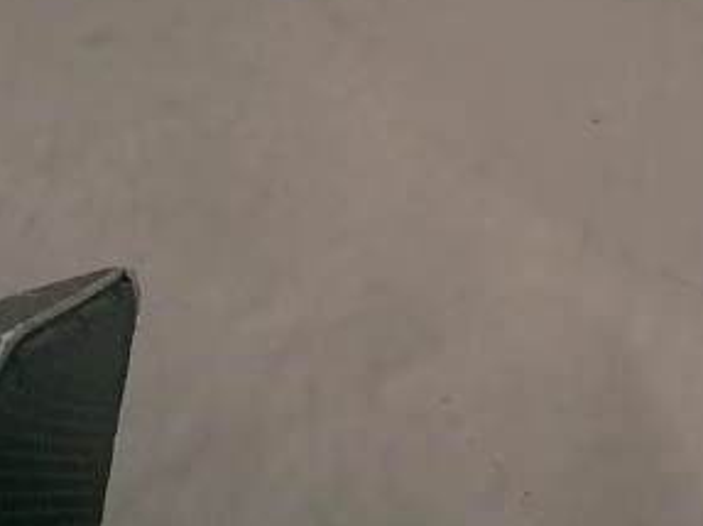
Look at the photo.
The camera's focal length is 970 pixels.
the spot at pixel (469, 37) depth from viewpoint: 165 millimeters.
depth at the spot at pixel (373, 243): 136 millimeters.
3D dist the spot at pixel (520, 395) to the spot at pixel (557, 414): 5 millimeters.
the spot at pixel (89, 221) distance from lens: 129 millimeters.
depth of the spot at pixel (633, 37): 173 millimeters.
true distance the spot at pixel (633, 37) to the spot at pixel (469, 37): 32 millimeters.
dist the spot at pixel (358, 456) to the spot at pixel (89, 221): 47 millimeters.
